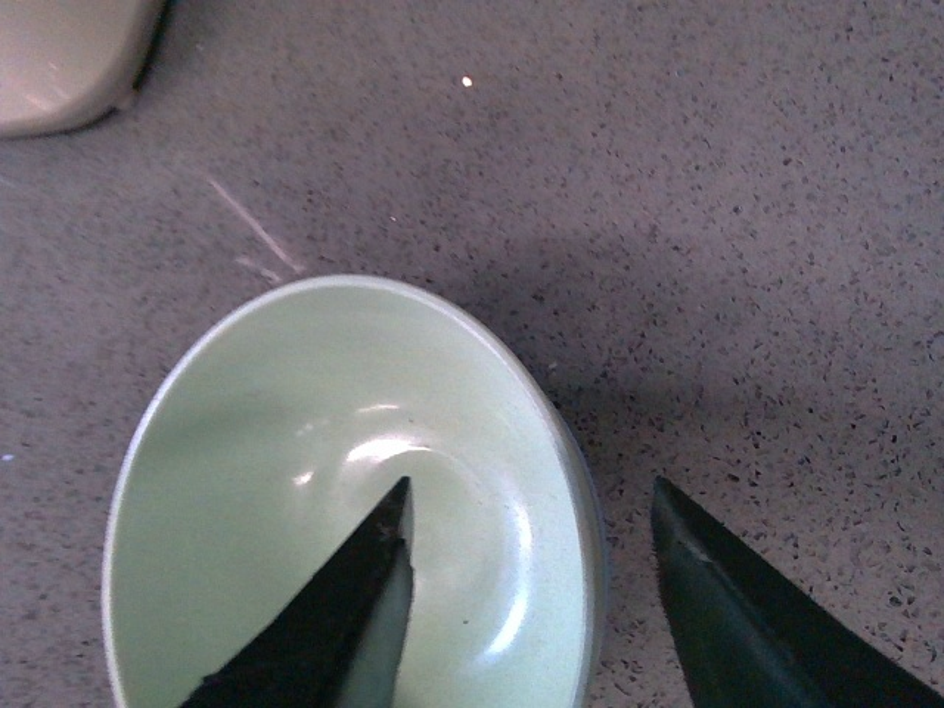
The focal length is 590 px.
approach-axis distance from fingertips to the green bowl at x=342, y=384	8 cm
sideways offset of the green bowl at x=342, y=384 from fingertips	left: 5 cm
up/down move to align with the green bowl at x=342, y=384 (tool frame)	down: 3 cm
